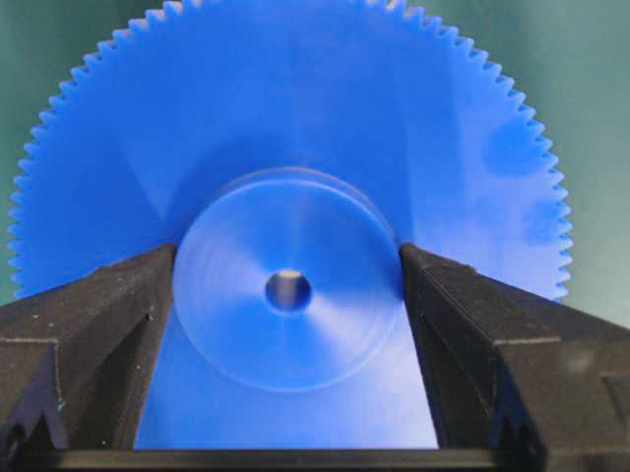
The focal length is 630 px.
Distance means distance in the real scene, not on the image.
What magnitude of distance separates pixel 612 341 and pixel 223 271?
97 mm

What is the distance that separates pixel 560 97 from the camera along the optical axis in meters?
0.248

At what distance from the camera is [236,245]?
0.161 m

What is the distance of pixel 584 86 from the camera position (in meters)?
0.246

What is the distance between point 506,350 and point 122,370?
80mm

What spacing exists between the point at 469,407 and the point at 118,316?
72 millimetres

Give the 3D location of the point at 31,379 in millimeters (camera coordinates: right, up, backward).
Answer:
(-38, -21, -88)

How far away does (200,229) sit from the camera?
16.0 cm

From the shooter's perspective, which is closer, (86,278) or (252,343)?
(86,278)

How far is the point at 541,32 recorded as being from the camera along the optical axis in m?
0.243

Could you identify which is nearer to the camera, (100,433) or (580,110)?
(100,433)

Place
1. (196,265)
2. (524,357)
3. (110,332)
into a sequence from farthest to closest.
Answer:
(196,265) > (110,332) > (524,357)

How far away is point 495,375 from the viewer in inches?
4.02

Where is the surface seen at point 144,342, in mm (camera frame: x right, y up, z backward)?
(-36, -25, -140)

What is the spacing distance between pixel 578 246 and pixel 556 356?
18.5cm

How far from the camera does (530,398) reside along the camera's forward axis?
0.090 m

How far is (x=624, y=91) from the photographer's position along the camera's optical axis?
0.803ft

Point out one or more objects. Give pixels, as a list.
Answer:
- hub [287,325]
